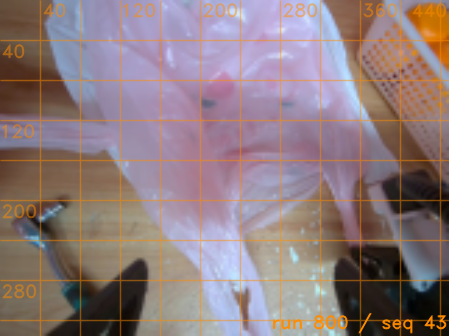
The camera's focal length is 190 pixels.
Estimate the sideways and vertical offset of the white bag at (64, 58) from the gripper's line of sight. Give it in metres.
Left by 0.179 metres, then up by 0.090 metres.
